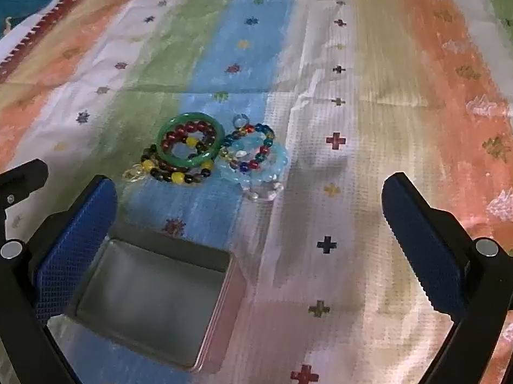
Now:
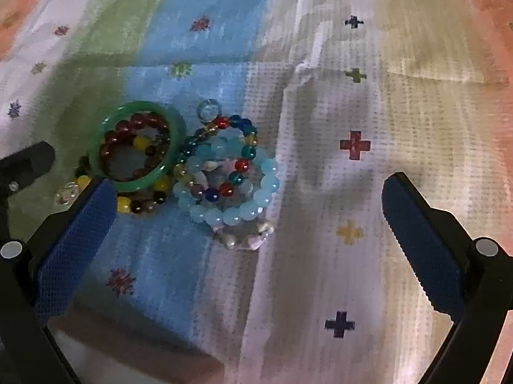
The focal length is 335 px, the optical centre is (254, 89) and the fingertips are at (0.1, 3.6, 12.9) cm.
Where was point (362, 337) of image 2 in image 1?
[342, 252]
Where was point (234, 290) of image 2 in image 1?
[256, 227]
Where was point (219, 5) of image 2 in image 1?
[246, 56]
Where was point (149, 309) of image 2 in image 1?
[195, 242]
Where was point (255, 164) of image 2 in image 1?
[272, 150]
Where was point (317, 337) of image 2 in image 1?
[312, 254]
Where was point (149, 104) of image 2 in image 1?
[198, 115]
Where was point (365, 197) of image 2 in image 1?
[342, 170]
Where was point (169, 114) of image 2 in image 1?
[213, 122]
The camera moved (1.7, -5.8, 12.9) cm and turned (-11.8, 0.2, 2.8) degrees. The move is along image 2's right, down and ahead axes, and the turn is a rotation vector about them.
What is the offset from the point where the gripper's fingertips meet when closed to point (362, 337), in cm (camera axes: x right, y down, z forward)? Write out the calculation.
Match in image 1: (342, 252)
Lens distortion: too large to triangulate
Depth by eye ≈ 14.1 cm
Right of the camera ≈ 6.0 cm
Down from the camera ≈ 13.8 cm
Offset = (right, down, depth) − fingertips = (6.0, 13.8, 14.1) − (0.1, 3.6, 12.9) = (5.9, 10.2, 1.2) cm
Between the fingers? no
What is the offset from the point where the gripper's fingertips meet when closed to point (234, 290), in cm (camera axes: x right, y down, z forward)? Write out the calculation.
Match in image 1: (256, 227)
Lens distortion: too large to triangulate
Depth by eye ≈ 17.4 cm
Right of the camera ≈ -1.2 cm
Down from the camera ≈ 12.1 cm
Offset = (right, down, depth) − fingertips = (-1.2, 12.1, 17.4) − (0.1, 3.6, 12.9) = (-1.3, 8.5, 4.5) cm
Between the fingers? no
